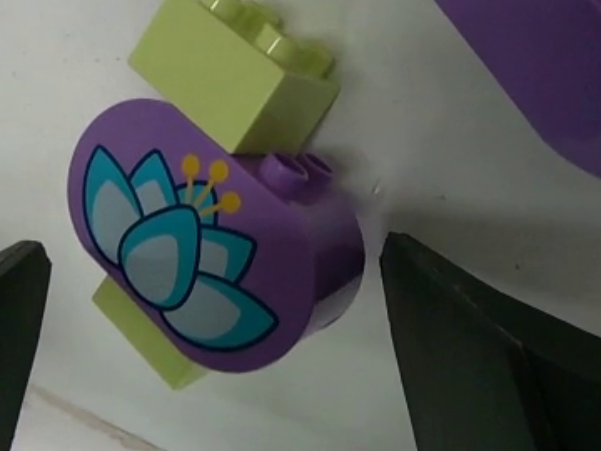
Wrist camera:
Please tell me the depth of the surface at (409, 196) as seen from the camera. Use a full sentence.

From where the picture was taken, the surface at (409, 196) is about 15.0 cm away.

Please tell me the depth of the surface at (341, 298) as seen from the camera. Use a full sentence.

From where the picture was taken, the surface at (341, 298) is about 13.8 cm away.

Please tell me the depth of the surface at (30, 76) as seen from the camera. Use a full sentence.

From where the picture was taken, the surface at (30, 76) is about 21.9 cm away.

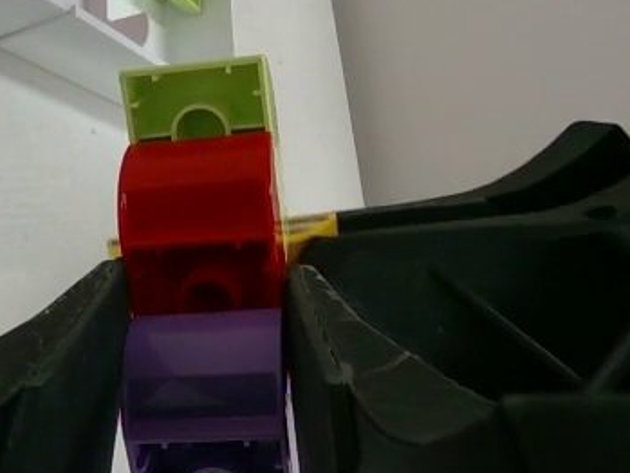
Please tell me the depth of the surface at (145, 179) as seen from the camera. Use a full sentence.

From where the picture was taken, the surface at (145, 179) is about 13.6 cm away.

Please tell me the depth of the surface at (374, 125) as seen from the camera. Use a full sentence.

From where the picture was taken, the surface at (374, 125) is about 77.0 cm away.

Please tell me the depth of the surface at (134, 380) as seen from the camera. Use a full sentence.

From where the picture was taken, the surface at (134, 380) is about 13.1 cm away.

